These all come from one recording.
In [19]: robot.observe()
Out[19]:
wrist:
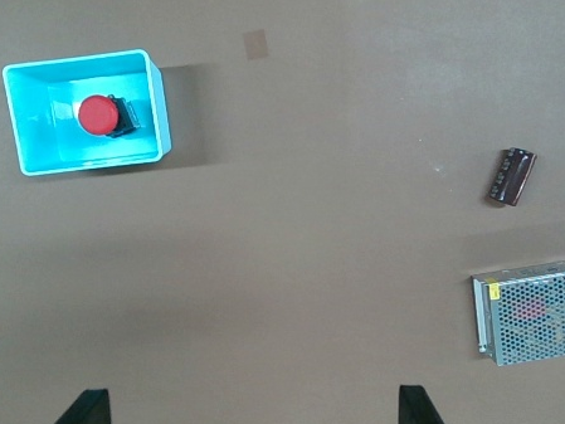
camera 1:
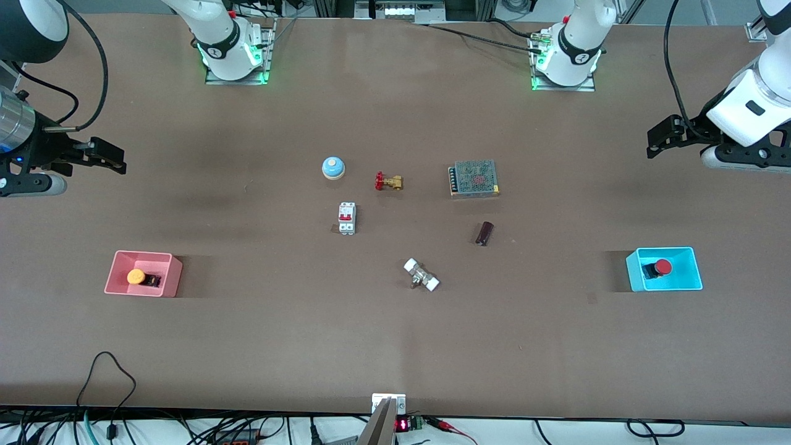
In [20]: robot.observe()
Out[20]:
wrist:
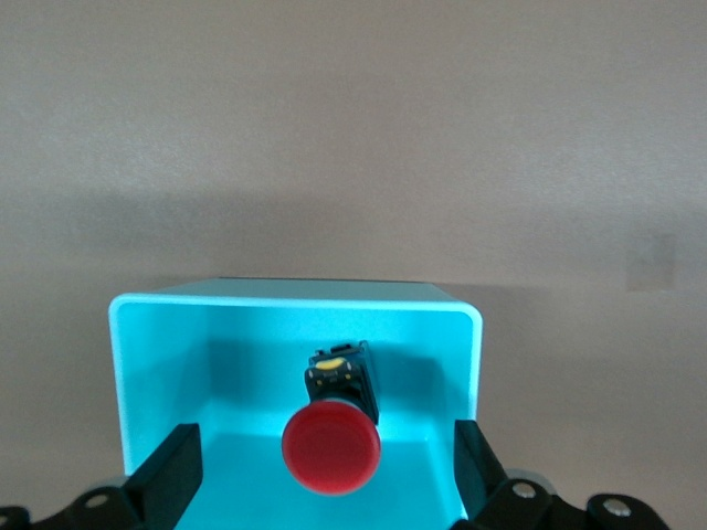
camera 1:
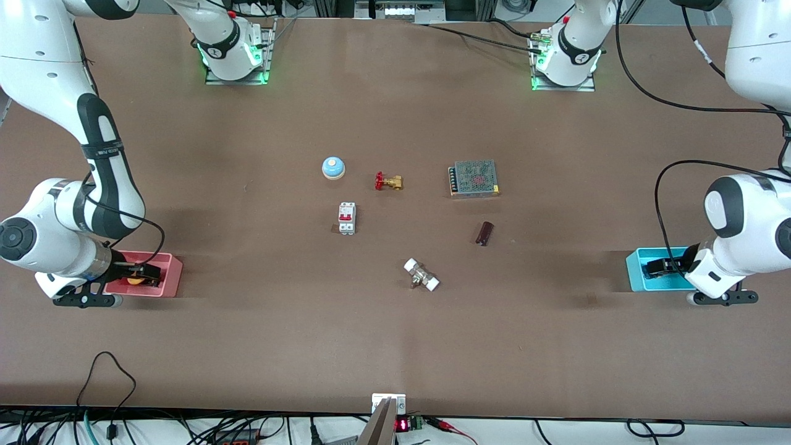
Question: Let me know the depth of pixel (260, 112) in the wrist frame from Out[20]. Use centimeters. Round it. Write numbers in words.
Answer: twenty-two centimetres

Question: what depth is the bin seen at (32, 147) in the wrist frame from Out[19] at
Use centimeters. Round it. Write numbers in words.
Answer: fifty-one centimetres

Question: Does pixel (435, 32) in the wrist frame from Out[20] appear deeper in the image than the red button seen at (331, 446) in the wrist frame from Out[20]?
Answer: yes

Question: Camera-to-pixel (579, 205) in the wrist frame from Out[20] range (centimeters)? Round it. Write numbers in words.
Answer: twenty-two centimetres

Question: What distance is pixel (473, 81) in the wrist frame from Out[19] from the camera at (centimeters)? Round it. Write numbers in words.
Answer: fifty-four centimetres

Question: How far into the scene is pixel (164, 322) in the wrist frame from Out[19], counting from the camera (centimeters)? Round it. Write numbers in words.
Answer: fifty-nine centimetres

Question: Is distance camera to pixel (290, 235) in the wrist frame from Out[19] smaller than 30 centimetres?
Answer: no

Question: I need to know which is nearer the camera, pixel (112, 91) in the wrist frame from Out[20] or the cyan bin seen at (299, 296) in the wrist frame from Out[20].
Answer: the cyan bin seen at (299, 296) in the wrist frame from Out[20]

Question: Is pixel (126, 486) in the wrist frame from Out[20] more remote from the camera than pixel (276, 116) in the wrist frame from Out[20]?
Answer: no

